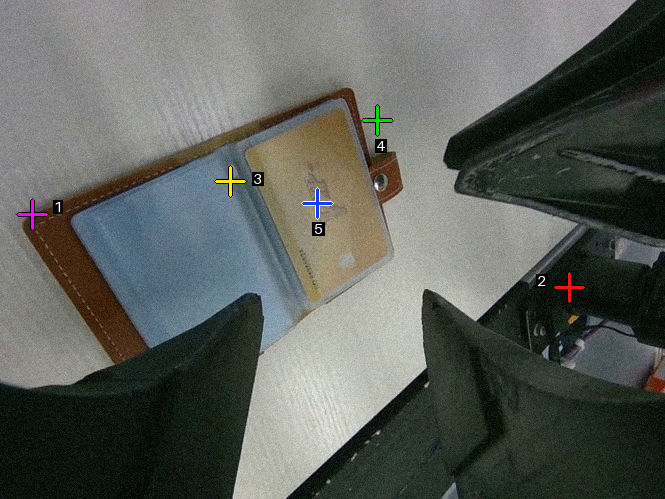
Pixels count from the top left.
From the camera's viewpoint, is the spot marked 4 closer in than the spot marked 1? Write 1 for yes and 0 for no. 0
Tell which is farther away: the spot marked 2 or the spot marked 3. spot marked 2
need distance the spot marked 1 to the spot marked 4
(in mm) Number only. 170
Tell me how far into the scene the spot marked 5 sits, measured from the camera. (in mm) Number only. 202
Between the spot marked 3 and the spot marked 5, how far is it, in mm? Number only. 46
